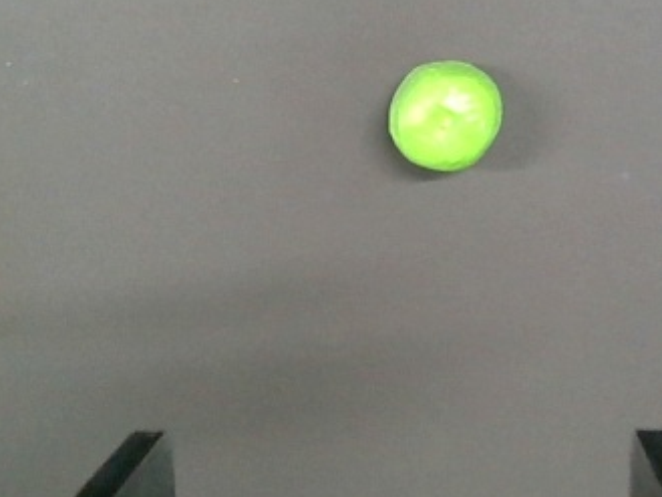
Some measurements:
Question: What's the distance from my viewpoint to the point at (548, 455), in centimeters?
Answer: Depth: 61.4 centimeters.

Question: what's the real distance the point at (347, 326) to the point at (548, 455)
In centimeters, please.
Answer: Around 19.0 centimeters, point to point.

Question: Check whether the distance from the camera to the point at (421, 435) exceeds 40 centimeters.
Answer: yes

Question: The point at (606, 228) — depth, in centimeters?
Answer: 55.7 centimeters or so.

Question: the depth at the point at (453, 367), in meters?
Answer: Roughly 0.604 meters from the viewpoint.

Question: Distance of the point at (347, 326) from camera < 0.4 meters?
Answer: no

